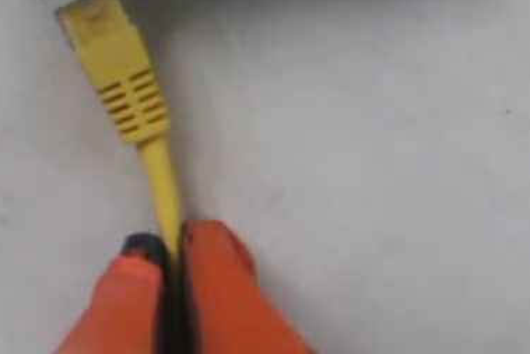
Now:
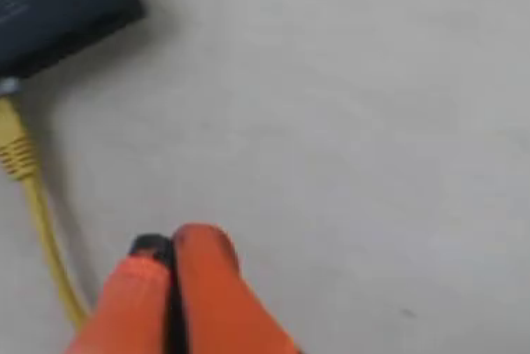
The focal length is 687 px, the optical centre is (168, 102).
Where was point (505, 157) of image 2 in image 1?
out of view
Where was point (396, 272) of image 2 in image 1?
out of view
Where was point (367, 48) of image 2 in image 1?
out of view
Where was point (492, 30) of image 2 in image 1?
out of view
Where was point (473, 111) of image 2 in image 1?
out of view
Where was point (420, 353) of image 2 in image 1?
out of view
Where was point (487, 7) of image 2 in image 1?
out of view
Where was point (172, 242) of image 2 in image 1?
on the gripper
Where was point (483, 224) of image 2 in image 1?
out of view
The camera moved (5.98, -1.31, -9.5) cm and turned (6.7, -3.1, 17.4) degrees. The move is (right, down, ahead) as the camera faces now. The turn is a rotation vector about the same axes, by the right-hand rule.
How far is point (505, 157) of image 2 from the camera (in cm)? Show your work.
Match in image 1: out of view, so can't triangulate
Estimated depth ≈ 21.7 cm
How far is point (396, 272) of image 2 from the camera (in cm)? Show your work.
Match in image 1: out of view, so can't triangulate
Estimated depth ≈ 21.5 cm
